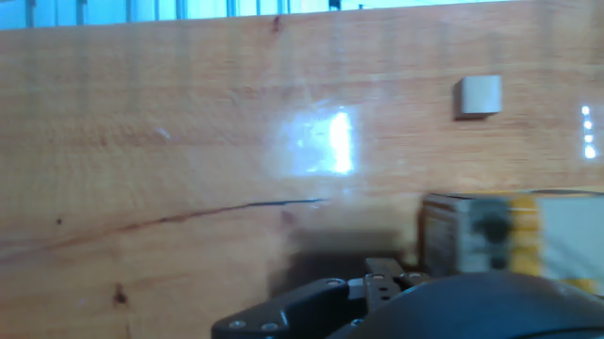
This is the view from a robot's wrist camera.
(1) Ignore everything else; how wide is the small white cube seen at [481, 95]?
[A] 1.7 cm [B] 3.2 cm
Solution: [B]
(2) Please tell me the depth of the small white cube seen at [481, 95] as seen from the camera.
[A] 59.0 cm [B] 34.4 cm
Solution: [B]
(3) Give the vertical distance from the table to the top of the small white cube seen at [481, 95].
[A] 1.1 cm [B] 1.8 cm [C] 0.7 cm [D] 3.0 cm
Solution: [D]
